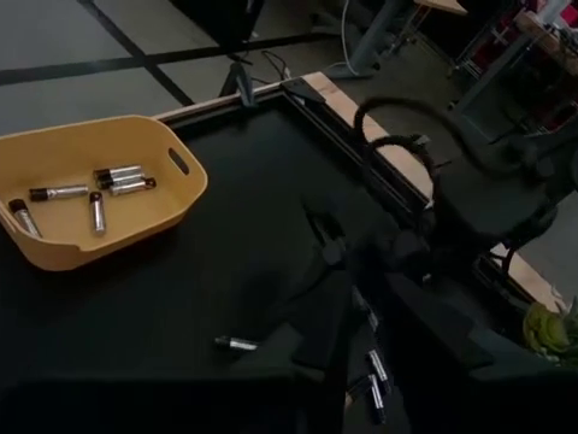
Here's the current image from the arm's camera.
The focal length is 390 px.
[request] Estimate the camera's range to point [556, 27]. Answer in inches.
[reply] 76.7in
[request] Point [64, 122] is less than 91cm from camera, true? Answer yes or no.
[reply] no
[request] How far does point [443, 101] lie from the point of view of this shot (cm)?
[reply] 309.6cm
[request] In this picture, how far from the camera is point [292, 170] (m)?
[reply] 0.533m
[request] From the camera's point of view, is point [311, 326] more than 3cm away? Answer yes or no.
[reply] yes
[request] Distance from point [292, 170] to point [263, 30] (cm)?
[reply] 230.1cm
